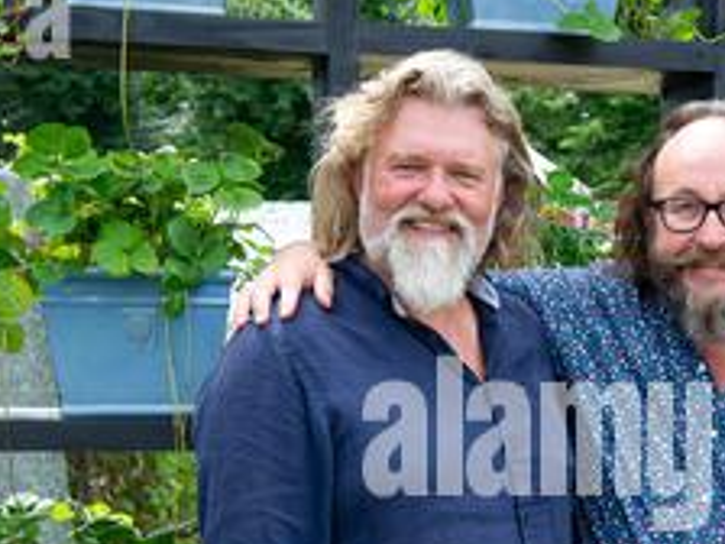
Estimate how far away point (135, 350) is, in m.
2.057
